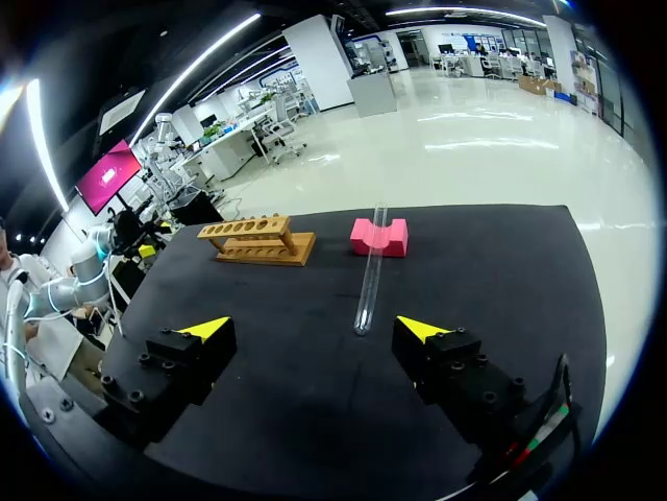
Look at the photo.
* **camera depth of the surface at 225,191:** 3.2 m.
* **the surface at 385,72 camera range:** 2.6 m.
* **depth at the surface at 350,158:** 2.4 m.
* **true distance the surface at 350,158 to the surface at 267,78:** 5.0 m.
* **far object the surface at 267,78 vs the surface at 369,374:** The surface at 267,78.
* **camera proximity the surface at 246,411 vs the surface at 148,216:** The surface at 246,411.
